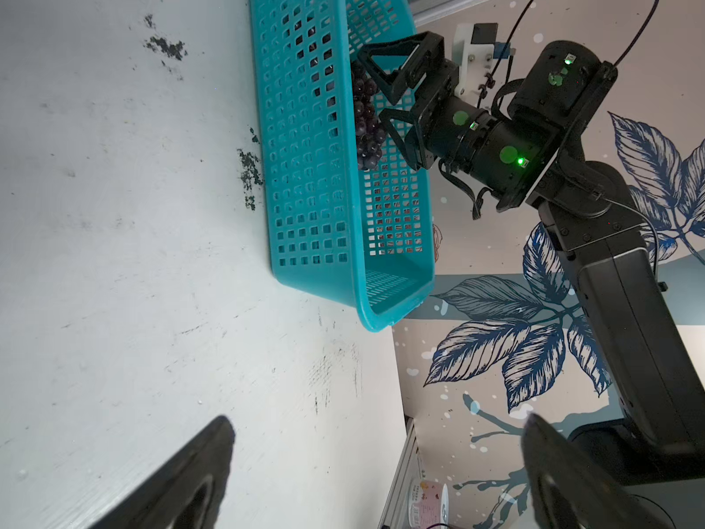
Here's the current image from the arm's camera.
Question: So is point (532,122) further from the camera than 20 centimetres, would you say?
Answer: yes

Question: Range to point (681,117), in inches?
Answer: ~13.7 inches

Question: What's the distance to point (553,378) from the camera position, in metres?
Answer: ~0.487 metres

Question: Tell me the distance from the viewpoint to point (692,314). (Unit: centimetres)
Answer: ~37.6 centimetres

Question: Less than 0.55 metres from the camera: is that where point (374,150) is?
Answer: yes

